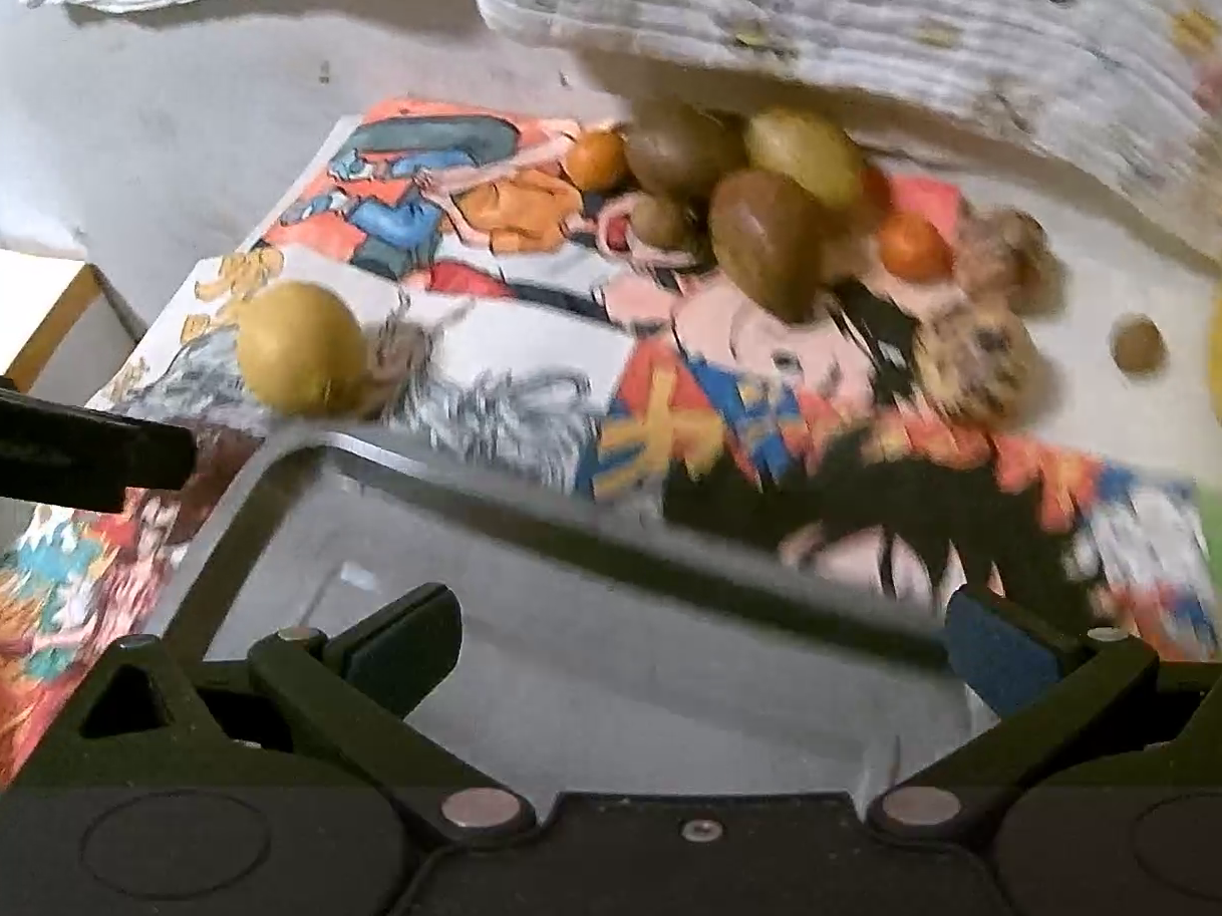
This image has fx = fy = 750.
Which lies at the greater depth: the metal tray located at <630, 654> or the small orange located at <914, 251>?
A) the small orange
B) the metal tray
A

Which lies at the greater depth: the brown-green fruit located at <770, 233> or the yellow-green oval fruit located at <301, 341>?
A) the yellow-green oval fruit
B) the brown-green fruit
B

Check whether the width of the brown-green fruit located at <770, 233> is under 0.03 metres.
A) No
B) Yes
A

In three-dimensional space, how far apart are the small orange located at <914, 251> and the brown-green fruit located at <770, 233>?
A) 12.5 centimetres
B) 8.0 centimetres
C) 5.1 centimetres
B

